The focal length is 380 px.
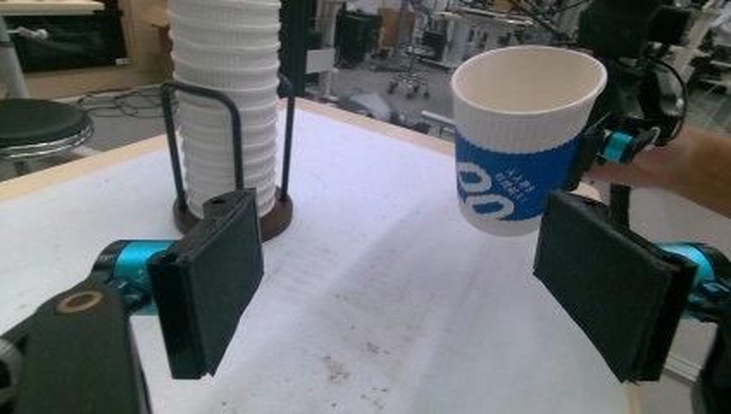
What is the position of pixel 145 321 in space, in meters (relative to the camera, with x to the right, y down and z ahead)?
(-0.144, 0.075, 0.243)

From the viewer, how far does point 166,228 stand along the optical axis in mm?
327

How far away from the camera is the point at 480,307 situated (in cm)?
29.9

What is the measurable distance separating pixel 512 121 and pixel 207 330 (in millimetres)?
153

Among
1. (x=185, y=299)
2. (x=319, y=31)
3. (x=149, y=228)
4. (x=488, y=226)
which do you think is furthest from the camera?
(x=319, y=31)

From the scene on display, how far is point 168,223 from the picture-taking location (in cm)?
33.3

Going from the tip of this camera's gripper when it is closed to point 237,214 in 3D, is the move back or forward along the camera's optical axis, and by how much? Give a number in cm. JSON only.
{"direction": "back", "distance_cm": 2.5}

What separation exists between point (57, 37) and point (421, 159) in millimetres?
2493

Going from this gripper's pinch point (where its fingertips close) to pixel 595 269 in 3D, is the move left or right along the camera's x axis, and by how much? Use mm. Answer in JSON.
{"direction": "right", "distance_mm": 40}

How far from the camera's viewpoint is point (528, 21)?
1430 mm

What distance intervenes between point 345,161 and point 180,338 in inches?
17.13

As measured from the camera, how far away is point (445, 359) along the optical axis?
0.828 feet

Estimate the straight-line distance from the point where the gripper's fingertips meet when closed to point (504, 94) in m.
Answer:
0.143

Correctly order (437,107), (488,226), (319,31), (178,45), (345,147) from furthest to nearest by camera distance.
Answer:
1. (437,107)
2. (319,31)
3. (345,147)
4. (178,45)
5. (488,226)

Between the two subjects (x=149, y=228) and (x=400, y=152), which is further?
(x=400, y=152)

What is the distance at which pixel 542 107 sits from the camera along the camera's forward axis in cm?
21.2

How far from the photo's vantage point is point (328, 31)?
278.0 cm

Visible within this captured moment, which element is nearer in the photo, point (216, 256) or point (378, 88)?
point (216, 256)

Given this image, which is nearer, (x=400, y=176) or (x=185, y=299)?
(x=185, y=299)

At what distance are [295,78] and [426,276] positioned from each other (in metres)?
1.256

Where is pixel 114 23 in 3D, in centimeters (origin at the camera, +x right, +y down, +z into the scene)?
(-153.0, -111.7, 225.9)

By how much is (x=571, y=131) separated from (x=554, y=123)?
0.014 metres

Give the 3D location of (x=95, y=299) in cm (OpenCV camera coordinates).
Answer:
(-4.5, 1.6, 6.2)

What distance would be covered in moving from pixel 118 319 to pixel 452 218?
380 millimetres

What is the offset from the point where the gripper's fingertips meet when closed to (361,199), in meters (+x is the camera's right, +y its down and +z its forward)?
(-0.015, -0.016, 0.305)

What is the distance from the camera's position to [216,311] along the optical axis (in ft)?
0.256

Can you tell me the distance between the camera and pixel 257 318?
0.258m
